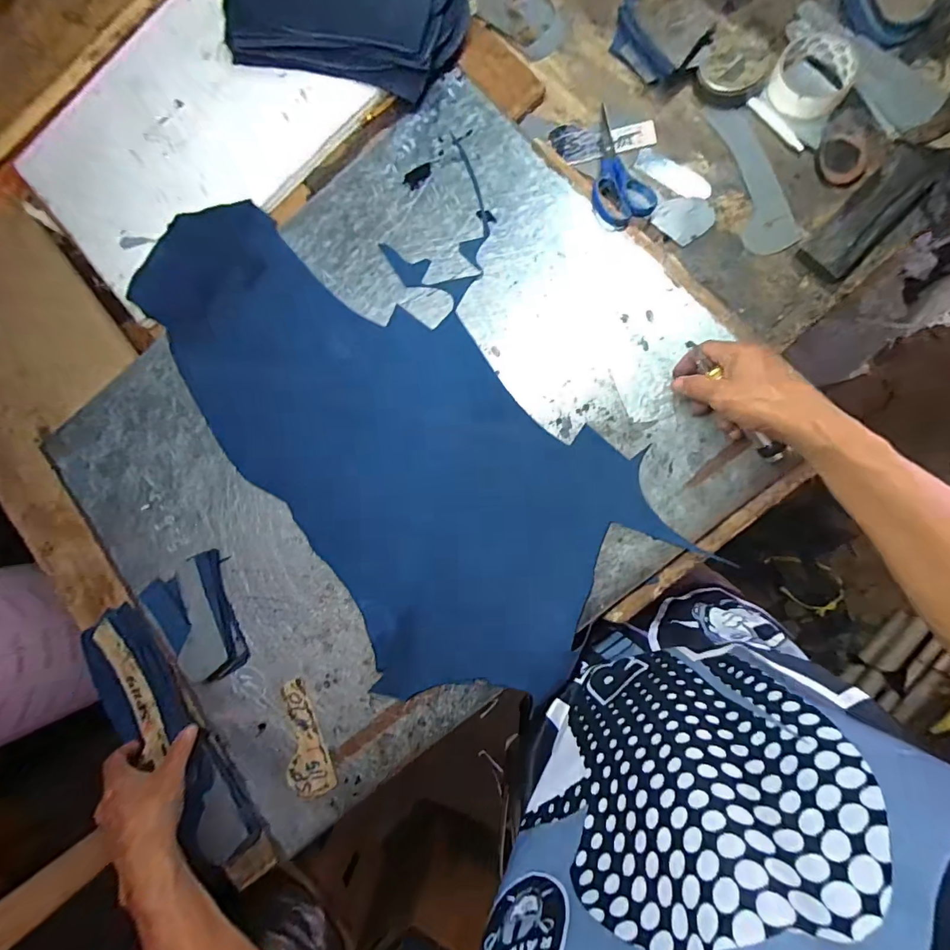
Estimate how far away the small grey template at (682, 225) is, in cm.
52.2
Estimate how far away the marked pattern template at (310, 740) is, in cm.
51.2
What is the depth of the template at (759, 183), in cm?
50.8
